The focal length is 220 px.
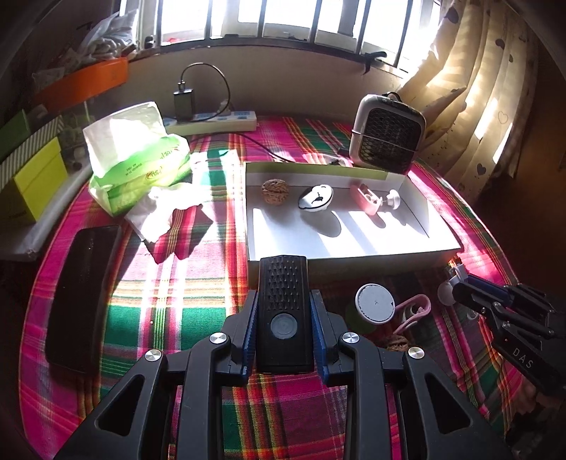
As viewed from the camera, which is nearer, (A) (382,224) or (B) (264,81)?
(A) (382,224)

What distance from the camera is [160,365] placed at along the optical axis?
0.058 meters

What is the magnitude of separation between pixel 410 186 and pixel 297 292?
271 mm

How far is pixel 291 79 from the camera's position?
18.58 inches

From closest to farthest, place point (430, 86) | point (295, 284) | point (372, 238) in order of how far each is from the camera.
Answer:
point (295, 284)
point (372, 238)
point (430, 86)

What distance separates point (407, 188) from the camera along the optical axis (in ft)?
0.935

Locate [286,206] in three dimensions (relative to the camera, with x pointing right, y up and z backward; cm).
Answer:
(0.4, 3.9, -25.0)

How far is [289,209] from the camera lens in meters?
0.247

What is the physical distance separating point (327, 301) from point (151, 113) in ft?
1.044

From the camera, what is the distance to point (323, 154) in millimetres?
356

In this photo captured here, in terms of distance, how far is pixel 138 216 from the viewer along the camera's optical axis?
20.5 centimetres

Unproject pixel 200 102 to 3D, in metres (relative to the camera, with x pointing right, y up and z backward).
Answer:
(-0.225, 0.378, -0.478)

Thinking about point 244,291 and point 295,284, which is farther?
point 244,291

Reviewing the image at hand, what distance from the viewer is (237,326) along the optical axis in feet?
0.291

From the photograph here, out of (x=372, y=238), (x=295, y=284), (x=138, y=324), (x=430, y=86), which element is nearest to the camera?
(x=295, y=284)

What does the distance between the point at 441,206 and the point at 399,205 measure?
119 mm

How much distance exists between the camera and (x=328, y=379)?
0.213 feet

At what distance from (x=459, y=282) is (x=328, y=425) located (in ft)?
0.505

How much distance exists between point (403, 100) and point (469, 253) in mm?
483

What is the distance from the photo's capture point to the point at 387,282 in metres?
0.196

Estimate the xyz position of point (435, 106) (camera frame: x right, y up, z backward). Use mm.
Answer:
(427, 374, -411)

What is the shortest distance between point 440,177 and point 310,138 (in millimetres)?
332

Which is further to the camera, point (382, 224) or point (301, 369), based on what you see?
point (382, 224)
